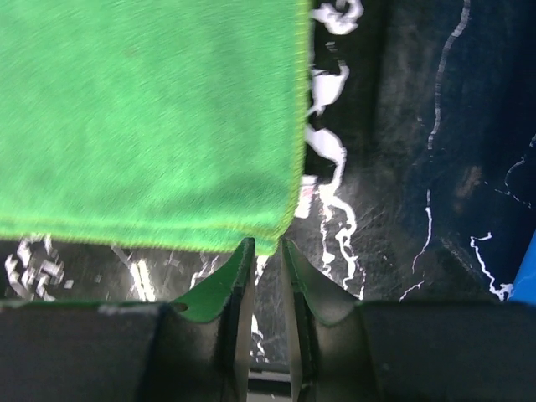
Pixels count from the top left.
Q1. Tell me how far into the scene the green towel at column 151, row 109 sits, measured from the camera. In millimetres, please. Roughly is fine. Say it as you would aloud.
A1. One hundred sixty-four millimetres.

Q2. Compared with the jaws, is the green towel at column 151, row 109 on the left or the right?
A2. Left.

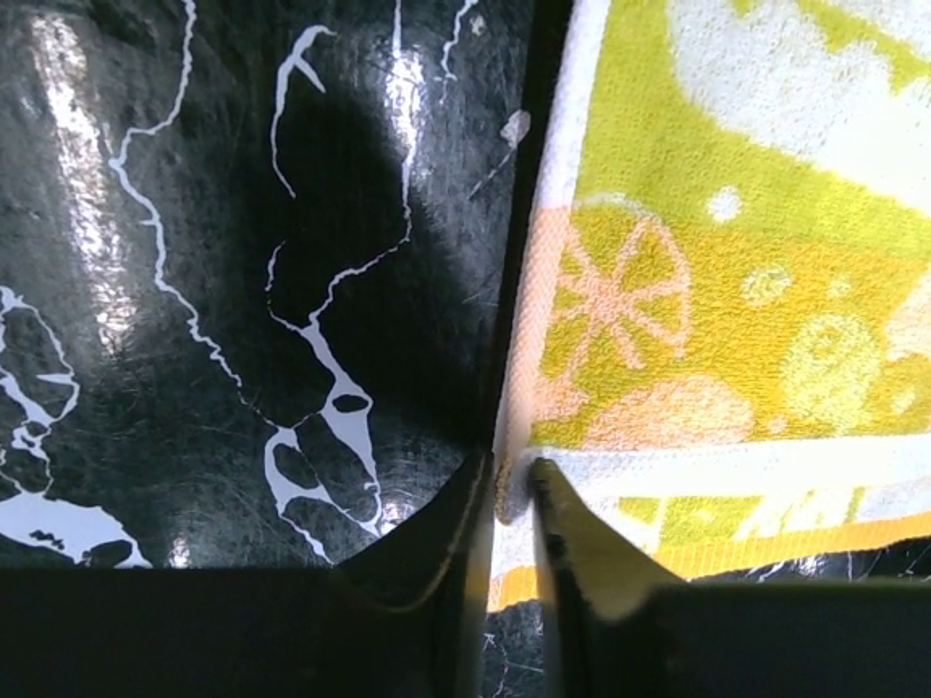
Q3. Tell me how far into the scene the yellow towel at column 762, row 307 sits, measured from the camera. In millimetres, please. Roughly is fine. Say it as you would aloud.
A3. One hundred fifty-seven millimetres.

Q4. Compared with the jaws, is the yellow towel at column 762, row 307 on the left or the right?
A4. Right.

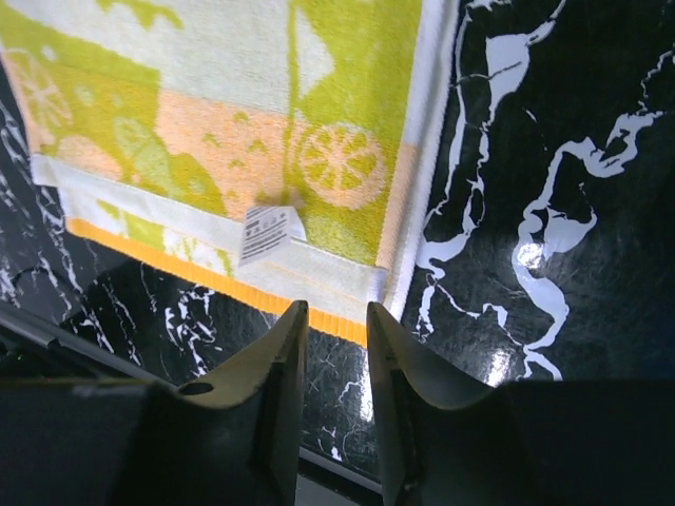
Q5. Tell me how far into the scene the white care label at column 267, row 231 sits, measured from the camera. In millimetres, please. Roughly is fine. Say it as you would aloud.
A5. One hundred eighty-seven millimetres.

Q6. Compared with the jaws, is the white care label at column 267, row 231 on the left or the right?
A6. Left.

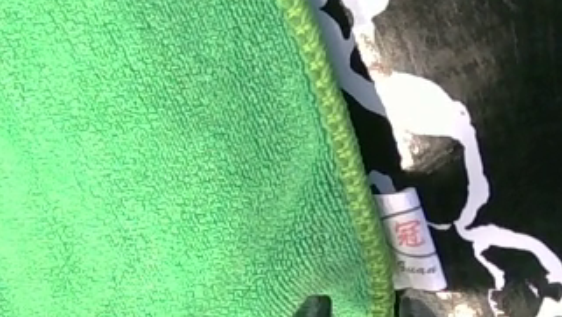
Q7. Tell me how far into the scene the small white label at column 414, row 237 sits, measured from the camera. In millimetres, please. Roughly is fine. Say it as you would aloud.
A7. One hundred fifty-three millimetres.

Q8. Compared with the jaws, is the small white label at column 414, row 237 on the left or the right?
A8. Right.

